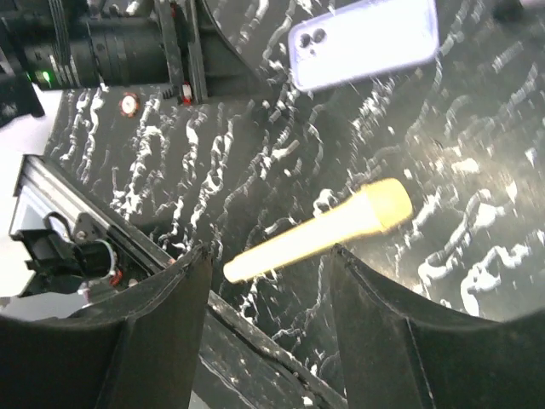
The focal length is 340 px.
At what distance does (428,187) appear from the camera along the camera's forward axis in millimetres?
332

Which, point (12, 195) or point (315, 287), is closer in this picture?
point (315, 287)

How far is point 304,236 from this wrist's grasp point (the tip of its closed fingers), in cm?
21.4

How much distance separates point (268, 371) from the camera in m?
0.428

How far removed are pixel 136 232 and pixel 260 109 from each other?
281mm

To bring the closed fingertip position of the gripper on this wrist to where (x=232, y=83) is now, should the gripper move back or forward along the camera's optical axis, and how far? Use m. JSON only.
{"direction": "forward", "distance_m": 0.164}

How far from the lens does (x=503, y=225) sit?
304 mm

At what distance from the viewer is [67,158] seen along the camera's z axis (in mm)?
607

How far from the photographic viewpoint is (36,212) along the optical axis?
2.182ft

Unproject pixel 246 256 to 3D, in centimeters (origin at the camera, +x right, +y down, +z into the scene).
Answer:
(-3.2, 5.8, 40.2)

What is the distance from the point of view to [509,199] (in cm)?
30.1

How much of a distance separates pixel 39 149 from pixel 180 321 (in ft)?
2.438

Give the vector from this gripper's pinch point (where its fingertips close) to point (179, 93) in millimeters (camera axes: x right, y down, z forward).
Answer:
(-81, -120, 142)

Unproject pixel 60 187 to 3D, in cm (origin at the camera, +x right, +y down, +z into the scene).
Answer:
(-40.3, -3.8, 62.6)

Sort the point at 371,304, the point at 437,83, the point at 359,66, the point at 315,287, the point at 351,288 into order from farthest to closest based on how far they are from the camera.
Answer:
the point at 315,287, the point at 359,66, the point at 437,83, the point at 351,288, the point at 371,304

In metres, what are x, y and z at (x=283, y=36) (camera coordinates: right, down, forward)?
(0.013, -0.206, 0.399)

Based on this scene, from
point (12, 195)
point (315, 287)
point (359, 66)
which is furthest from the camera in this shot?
point (12, 195)

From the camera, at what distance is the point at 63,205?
62.2cm

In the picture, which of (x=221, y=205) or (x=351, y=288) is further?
(x=221, y=205)

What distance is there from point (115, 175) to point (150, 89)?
0.498ft

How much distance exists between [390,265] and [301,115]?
196mm

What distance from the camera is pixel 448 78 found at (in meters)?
0.320

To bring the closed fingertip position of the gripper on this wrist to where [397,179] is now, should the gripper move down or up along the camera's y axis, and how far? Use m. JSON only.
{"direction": "up", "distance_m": 0.049}

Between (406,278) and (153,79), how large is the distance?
1.027 ft

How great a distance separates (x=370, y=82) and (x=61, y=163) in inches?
22.23

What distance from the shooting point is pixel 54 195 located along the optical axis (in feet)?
2.080

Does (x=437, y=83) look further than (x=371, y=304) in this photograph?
Yes
